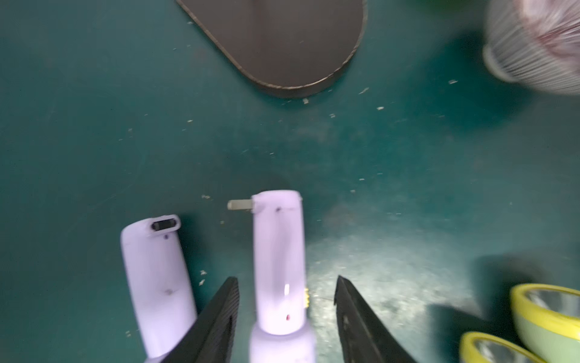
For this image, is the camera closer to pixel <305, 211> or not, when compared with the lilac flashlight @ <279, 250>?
No
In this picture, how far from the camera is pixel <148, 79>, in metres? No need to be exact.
Maybe 0.19 metres.
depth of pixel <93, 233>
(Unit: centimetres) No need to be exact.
Roughly 19 centimetres.
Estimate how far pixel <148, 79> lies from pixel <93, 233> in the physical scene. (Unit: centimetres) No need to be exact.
I get 14 centimetres.
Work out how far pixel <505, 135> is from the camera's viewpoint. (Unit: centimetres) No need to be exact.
Pixel <505, 135> sits about 16 centimetres away.
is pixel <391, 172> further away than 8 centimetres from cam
Yes
